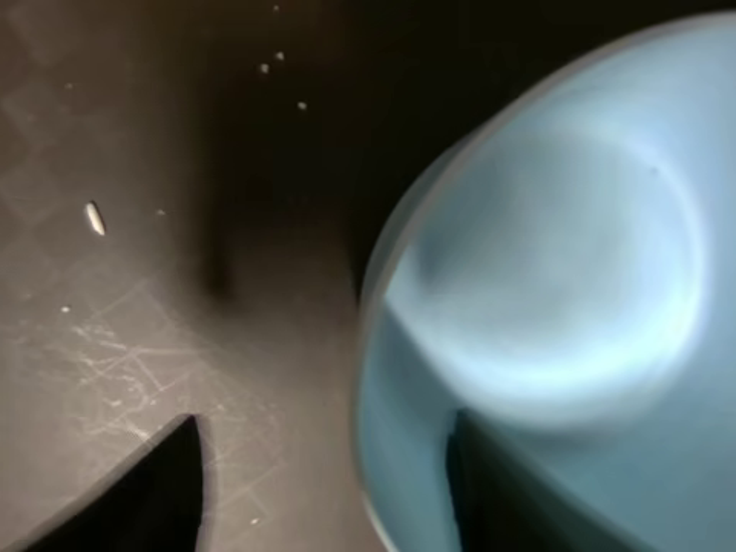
[request] what depth is the point at (75, 22) at
In cm, please. Number only.
[reply] 10.1
[request] From this vantage point, how far off is the point at (463, 434) in cm? Number only.
[reply] 8.3
[request] Let me know how far beyond the point at (101, 77) the point at (670, 250) sits along the viewing direction. In cm, please. Number only.
[reply] 2.7
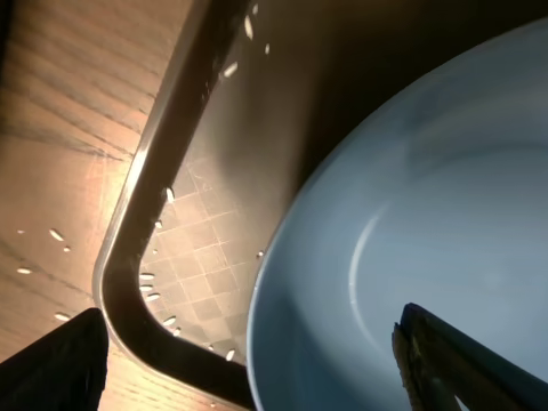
[request] what depth is the point at (539, 370) at
In cm, please. Number only.
[reply] 18.0
[request] From this vantage point, how far off is the point at (30, 232) in cm? Number only.
[reply] 16.4
